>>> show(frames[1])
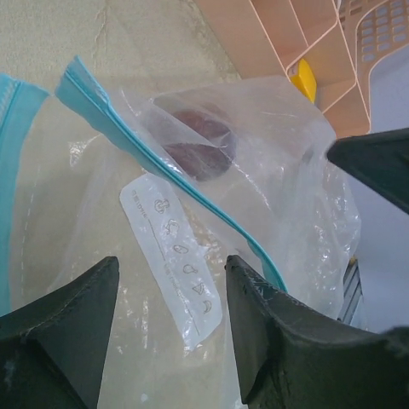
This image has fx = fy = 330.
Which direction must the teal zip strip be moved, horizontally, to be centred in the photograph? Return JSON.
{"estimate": "right"}
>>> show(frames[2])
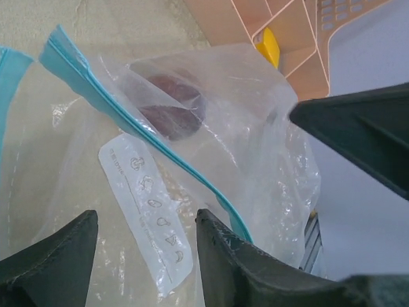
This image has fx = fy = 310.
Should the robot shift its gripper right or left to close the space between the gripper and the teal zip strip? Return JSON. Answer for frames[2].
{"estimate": "left"}
